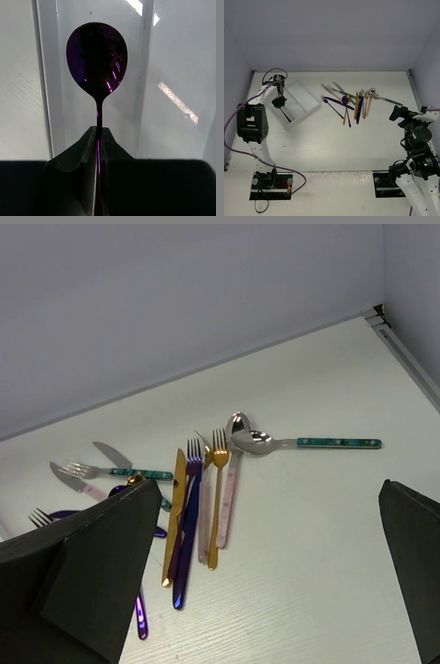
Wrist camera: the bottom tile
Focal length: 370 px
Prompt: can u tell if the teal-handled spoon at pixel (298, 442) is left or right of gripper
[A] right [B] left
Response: [A] right

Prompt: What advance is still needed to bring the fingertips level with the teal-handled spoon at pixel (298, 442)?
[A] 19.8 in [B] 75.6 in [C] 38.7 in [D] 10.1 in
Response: [D] 10.1 in

